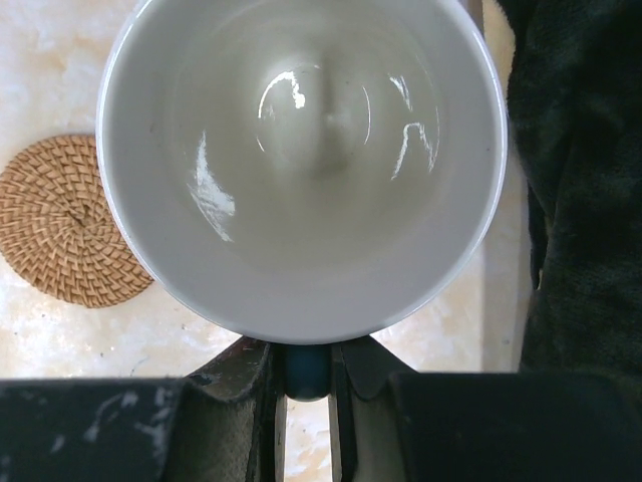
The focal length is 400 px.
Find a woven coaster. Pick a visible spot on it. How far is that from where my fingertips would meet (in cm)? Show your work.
Where the fingertips would meet: pixel (311, 297), depth ≈ 14.9 cm
Woven coaster: pixel (61, 240), depth ≈ 22.3 cm
Ahead = object depth - fingertip depth = 22.3 - 14.9 = 7.4 cm
Right of the fingertips ≈ -14.5 cm
Down from the fingertips ≈ -2.2 cm
Straight-line distance = √(ahead² + right² + down²) = √(7.4² + (-14.5)² + (-2.2)²) = 16.4 cm
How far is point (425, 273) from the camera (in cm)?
9.2
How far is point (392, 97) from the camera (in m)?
0.113
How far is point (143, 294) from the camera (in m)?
0.238
